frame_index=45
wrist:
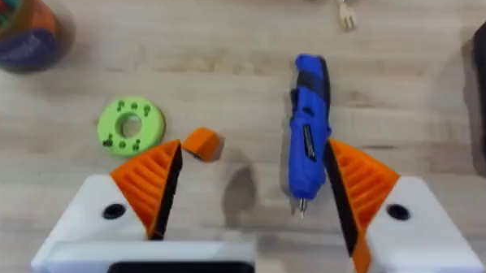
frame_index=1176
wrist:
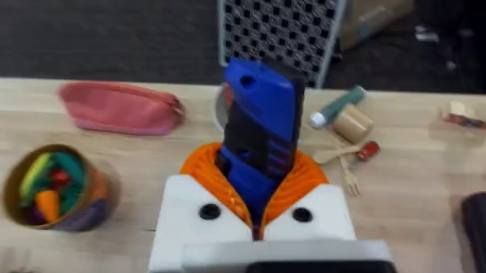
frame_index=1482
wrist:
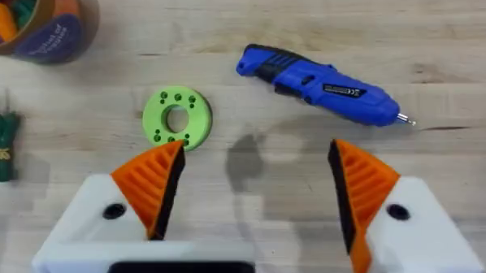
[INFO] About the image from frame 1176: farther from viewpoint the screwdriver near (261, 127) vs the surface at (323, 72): The surface at (323, 72).
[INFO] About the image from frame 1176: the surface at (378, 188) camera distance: 0.55 m.
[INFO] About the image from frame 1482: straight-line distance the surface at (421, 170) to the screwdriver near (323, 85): 0.17 m.
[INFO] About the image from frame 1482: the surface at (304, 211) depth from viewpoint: 0.39 m.
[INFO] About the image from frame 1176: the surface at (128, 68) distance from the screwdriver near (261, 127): 1.94 m.
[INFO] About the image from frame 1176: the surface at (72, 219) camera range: 0.48 m.
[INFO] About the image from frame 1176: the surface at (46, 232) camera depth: 0.54 m.
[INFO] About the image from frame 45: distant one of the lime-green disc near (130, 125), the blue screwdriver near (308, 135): The lime-green disc.
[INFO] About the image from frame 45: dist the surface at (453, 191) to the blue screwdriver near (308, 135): 0.21 m.
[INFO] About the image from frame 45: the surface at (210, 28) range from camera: 0.47 m.
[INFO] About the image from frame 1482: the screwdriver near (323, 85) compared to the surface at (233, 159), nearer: The screwdriver near (323, 85).
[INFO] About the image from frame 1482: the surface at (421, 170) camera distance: 0.38 m.
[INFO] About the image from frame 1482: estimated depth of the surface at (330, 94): 0.35 m.
